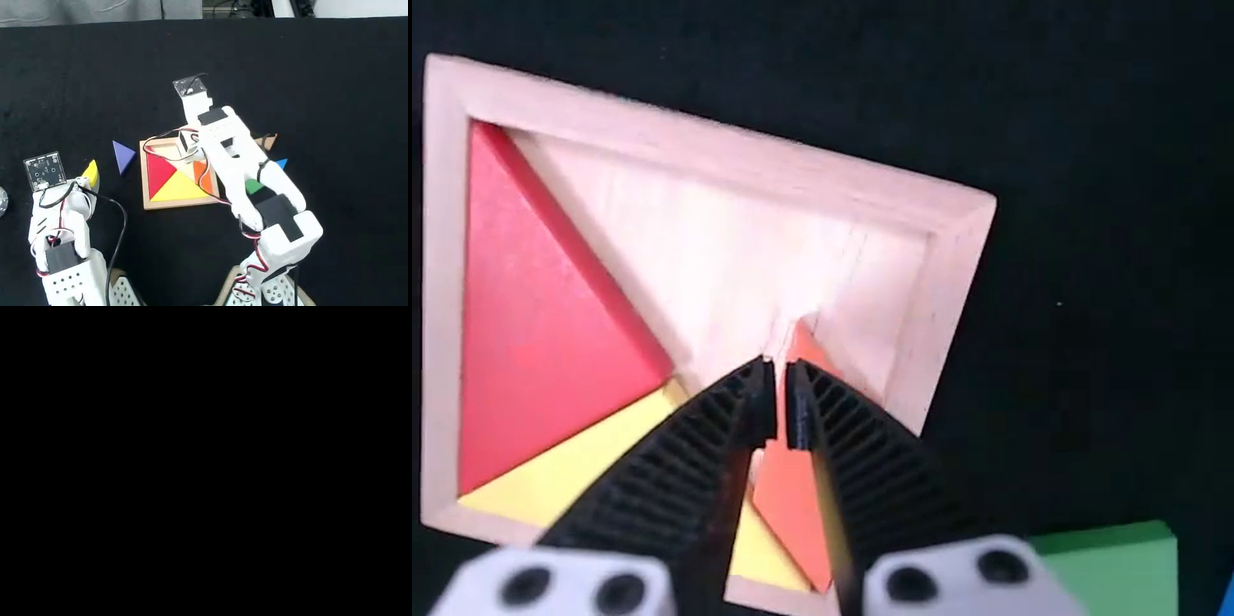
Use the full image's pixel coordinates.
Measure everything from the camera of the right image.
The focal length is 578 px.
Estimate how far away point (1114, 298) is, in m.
0.137
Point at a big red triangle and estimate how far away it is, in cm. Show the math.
Position in the image: (534, 310)
Edges: (464, 308), (636, 312)
Span in pixels = √((636 − 464)² + (312 − 308)²) = 172 px
Actual span ≈ 3.9 cm
Depth = focal length × actual span / span in pixels = 578 × 3.9 / 172 = 13.1 cm
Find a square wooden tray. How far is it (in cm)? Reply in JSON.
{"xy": [722, 142], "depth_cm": 12.7}
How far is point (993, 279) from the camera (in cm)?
13.6
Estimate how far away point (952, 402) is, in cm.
14.6
